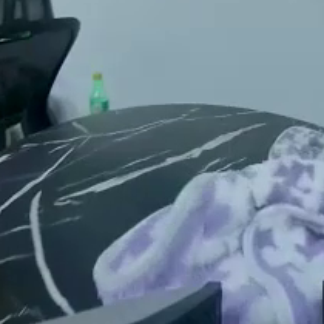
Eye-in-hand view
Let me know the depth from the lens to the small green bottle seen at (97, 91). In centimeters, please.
74.9 centimeters
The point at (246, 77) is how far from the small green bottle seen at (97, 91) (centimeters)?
48.8 centimeters
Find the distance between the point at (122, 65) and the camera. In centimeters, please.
108.4 centimeters
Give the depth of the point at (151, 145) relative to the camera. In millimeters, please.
368 millimeters
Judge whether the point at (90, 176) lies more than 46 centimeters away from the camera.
No
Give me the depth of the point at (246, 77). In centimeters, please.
76.8 centimeters
